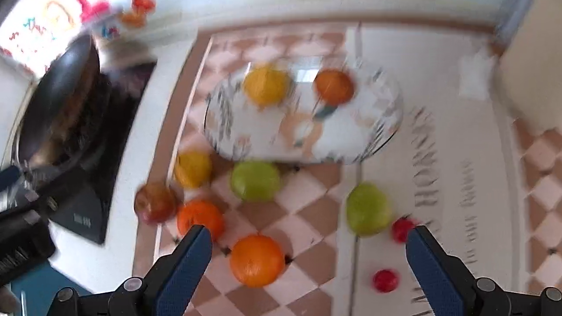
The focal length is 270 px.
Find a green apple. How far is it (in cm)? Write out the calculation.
Location: (369, 211)
Edges: (359, 183), (376, 233)
Size in the image = sqrt((376 - 359)^2 + (233 - 183)^2) = 53 px
True size ≈ 6.0 cm
Depth = focal length * true size / size in the image = 270 * 6.0 / 53 = 30.6 cm
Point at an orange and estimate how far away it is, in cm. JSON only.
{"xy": [257, 261], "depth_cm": 27.9}
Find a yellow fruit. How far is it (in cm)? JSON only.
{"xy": [194, 166], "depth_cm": 33.3}
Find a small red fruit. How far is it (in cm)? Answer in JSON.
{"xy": [386, 280], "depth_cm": 26.9}
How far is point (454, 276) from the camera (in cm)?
7.2
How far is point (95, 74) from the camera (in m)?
0.363
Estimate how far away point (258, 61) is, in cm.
44.4
